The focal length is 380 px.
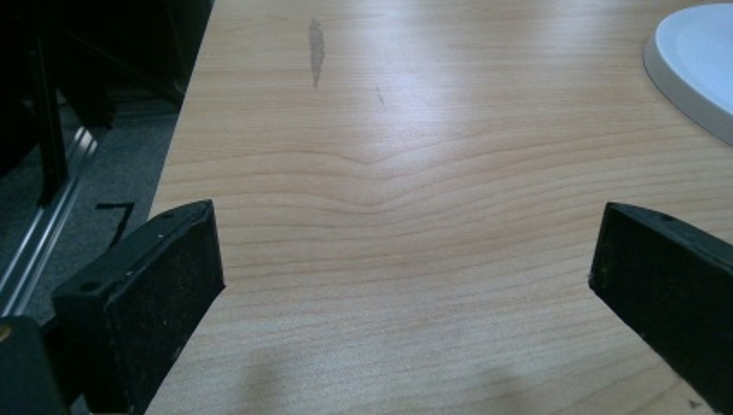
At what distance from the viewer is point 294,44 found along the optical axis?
24.2 cm

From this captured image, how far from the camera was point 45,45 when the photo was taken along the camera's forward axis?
3.238 feet

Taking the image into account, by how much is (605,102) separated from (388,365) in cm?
19.0

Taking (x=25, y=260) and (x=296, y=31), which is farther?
(x=25, y=260)

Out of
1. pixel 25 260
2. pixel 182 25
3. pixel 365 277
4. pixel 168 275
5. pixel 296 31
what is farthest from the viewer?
pixel 182 25

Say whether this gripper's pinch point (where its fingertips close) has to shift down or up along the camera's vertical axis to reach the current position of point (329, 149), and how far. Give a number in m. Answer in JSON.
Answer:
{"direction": "up", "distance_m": 0.033}

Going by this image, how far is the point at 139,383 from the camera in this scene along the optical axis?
60 millimetres

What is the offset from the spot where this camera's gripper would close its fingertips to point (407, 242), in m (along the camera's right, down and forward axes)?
(0.005, 0.007, 0.029)

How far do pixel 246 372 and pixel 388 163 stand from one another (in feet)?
0.34

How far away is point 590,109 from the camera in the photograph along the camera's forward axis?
0.20 m

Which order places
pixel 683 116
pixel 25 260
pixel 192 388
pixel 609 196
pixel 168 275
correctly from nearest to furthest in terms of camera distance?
pixel 168 275, pixel 192 388, pixel 609 196, pixel 683 116, pixel 25 260

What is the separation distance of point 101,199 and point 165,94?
39.1 cm

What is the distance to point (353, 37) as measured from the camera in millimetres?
250

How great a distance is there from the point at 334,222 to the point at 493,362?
7.4cm

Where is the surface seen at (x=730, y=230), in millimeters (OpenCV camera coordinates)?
(146, 10, 148)

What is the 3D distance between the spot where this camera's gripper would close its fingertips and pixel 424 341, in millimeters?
37

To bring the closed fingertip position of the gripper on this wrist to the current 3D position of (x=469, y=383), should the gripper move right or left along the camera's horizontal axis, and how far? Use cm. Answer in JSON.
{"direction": "right", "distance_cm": 2.0}

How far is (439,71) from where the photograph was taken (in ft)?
0.73

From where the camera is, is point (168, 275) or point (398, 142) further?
point (398, 142)

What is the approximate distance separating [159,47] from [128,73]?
0.424 feet

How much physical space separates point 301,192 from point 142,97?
5.062 feet

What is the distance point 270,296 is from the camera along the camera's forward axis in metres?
0.13

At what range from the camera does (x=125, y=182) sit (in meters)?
1.16

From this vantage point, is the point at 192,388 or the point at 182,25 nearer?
the point at 192,388

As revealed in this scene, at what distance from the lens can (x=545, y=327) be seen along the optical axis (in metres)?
0.12

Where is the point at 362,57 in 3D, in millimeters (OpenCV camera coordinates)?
(-2, -92, 232)

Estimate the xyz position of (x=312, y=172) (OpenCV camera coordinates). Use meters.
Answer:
(-0.023, -0.015, 0.166)
